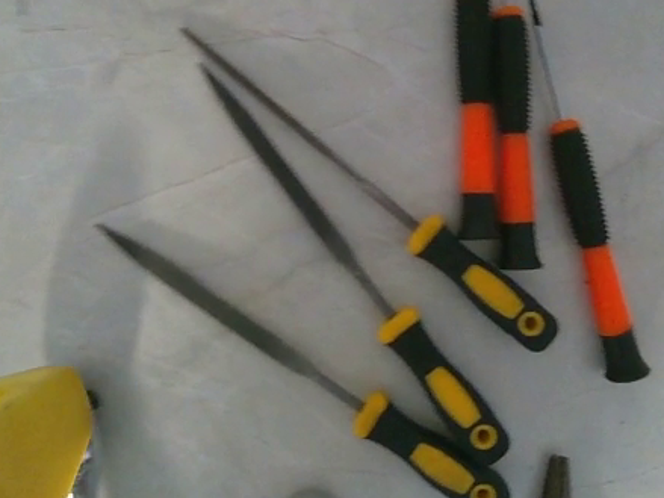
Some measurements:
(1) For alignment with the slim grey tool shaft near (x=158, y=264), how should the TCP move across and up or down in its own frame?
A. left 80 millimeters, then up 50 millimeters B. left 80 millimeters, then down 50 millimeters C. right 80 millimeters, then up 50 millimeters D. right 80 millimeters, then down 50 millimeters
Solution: B
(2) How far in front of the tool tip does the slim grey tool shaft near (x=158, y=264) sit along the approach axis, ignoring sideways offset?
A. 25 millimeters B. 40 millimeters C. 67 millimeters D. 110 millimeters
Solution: D
